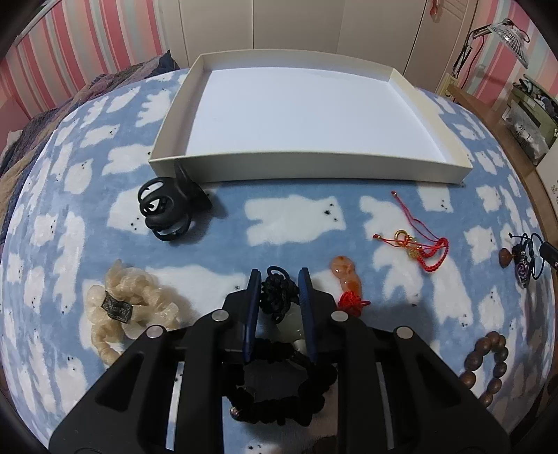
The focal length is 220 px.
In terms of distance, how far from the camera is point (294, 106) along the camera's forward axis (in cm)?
22.8

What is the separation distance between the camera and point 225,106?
22.2 cm

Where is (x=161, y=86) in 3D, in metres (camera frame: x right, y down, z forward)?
(-0.185, -0.216, 0.252)

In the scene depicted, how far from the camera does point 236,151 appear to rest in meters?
0.14

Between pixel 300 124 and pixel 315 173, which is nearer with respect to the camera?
pixel 315 173

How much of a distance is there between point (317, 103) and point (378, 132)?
0.269 feet

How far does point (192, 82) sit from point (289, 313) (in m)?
0.28

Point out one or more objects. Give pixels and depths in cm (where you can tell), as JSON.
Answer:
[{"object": "red cord bracelet", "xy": [418, 248]}, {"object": "white tray", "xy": [307, 164], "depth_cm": 16.1}, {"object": "cream scrunchie", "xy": [122, 307], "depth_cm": 10.8}, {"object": "polar-bear blanket", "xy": [293, 216], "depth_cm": 16.4}, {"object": "pale jade pendant", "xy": [291, 329], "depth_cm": 11.6}, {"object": "orange pendant", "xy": [345, 276], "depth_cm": 13.9}]

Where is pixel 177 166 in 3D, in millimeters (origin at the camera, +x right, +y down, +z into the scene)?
(-69, -39, 133)

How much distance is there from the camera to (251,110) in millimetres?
220

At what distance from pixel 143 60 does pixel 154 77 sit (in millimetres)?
1477

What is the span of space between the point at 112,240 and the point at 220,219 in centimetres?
10.0

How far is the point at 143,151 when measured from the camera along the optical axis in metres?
0.19

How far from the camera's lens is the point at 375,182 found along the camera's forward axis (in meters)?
0.18

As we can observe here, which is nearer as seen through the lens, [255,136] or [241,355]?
[241,355]

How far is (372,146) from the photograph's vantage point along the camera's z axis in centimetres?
20.6

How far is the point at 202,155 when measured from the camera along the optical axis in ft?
0.46

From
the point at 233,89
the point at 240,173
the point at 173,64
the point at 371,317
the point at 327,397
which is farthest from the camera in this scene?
the point at 173,64
